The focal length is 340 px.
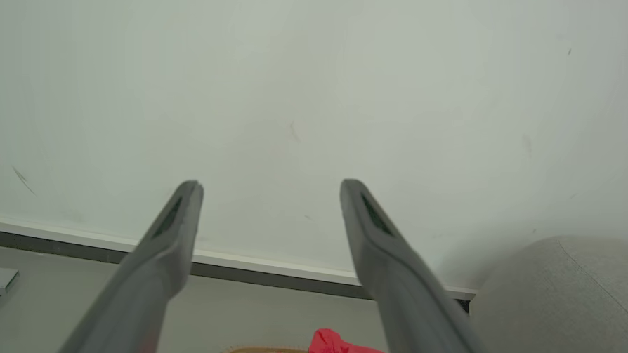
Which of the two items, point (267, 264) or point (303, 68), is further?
point (267, 264)

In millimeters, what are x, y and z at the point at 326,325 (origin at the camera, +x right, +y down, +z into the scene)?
(24, 314, 740)

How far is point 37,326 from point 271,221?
456 mm

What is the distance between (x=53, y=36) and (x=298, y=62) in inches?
15.09

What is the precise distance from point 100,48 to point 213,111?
0.201 metres

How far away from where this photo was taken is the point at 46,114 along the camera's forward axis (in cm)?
51.4

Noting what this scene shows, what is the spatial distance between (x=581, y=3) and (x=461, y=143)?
274 mm

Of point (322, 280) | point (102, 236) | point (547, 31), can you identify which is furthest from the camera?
point (322, 280)

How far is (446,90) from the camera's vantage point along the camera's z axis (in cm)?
60.3

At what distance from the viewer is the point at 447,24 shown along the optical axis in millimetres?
548

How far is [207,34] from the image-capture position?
0.497m

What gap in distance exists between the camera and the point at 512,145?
679 mm

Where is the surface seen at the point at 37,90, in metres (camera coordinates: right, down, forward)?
(-0.453, -0.141, 0.492)

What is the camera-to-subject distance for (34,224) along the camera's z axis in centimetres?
61.3

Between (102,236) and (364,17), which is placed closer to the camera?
(364,17)

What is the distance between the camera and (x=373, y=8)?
0.519m

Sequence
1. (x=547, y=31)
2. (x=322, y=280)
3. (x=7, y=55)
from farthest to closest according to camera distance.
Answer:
(x=322, y=280), (x=547, y=31), (x=7, y=55)

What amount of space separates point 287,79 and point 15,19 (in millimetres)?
429

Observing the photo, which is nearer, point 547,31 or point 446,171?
point 547,31

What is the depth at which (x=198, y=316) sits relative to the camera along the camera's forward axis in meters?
0.655

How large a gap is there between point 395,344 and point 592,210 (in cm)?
91.4

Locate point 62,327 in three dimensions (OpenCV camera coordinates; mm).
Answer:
(-437, 267, 540)

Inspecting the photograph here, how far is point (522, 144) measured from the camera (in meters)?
0.682
